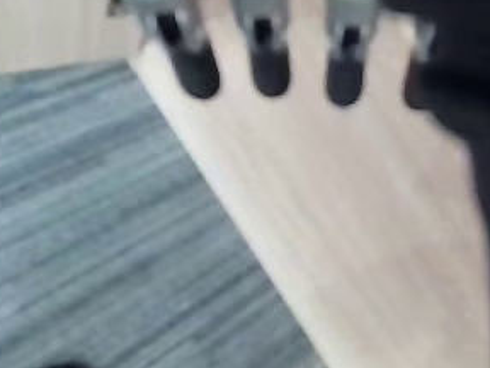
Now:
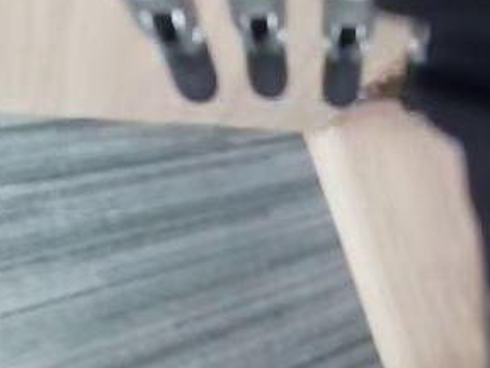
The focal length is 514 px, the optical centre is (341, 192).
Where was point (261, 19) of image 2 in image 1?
on the gripper
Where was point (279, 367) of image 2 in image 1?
[158, 321]
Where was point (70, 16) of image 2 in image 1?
out of view
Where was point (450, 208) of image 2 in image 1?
[311, 110]
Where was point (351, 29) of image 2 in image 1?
on the gripper
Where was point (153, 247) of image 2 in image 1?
out of view
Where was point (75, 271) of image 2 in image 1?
out of view
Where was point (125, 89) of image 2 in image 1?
out of view
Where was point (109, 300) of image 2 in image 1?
out of view
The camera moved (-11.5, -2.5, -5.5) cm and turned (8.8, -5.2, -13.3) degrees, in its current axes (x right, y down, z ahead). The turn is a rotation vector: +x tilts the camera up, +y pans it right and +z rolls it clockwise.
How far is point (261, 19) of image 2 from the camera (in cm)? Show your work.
Match in image 1: it moves with the camera, so can't triangulate
Estimated depth ~ 15.0 cm
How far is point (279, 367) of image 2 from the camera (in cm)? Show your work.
Match in image 1: (158, 321)
Lens distortion: small
Without the rotation = (158, 321) rotated by (-8.8, 5.2, 13.3) degrees = (168, 361)
Parallax in x = 168 - 279 = -111 px
Pixels from centre = 168 - 341 = -173 px
Depth = (focal length * move right - pixels from centre * move ahead) / parallax = (514 * (-11.5) - (-173) * (-5.5)) / (-111) = (-5911 - 951.5) / (-111) = -6862.5 / (-111) = 61.8 cm
